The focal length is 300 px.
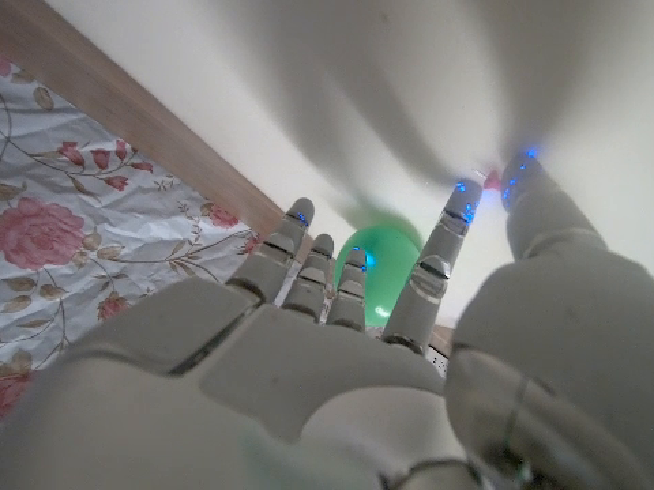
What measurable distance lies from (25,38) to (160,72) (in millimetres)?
200

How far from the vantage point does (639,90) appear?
7.9cm

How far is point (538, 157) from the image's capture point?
0.115 meters

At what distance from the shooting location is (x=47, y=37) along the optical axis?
294mm

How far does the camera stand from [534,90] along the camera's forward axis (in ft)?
0.314

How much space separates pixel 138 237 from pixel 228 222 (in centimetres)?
12.2

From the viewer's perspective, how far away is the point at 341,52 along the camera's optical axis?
0.127 metres

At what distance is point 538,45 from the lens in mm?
85

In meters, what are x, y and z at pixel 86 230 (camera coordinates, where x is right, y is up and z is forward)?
(-0.305, 0.016, 0.449)

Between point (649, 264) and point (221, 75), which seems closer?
point (649, 264)

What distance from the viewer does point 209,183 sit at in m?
0.440

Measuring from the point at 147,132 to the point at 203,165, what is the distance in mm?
67

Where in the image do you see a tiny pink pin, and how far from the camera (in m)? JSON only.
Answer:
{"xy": [489, 178], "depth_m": 0.138}

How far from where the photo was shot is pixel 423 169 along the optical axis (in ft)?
0.523

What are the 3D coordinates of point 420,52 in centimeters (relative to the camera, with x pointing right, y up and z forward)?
(3.4, 6.4, 10.8)

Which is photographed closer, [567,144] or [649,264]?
[567,144]

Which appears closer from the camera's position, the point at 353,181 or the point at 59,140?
the point at 353,181

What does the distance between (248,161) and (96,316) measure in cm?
34.0
